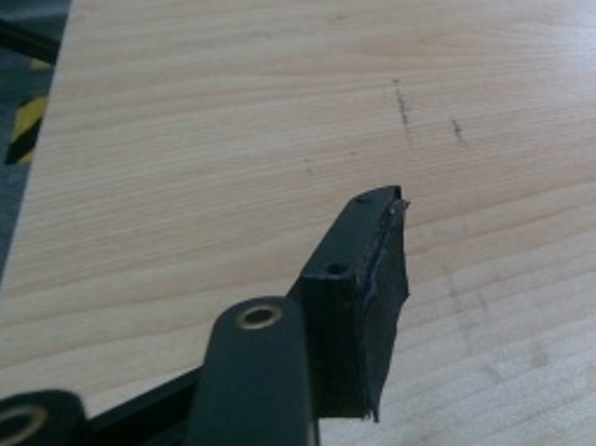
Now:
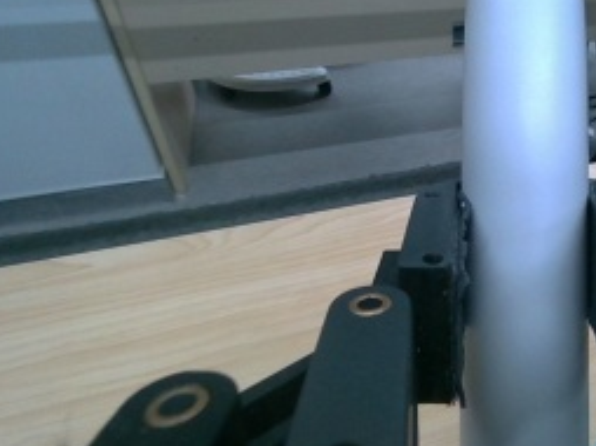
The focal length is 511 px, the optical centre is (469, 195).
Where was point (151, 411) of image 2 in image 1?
on the gripper
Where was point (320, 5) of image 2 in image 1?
out of view
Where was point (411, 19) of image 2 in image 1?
out of view
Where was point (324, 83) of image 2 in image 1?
out of view
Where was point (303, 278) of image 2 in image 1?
out of view
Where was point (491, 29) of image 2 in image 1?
out of view
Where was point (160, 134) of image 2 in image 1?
out of view
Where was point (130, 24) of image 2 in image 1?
out of view
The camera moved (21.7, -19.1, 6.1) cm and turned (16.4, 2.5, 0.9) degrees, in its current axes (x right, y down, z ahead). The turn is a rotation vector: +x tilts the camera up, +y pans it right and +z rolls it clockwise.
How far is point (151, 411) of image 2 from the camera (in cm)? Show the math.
Same point in image 1: it moves with the camera, so can't triangulate
Depth by eye ~ 5.5 cm
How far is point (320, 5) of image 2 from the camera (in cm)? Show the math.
Same point in image 1: out of view, so can't triangulate
Depth by eye ~ 121.5 cm
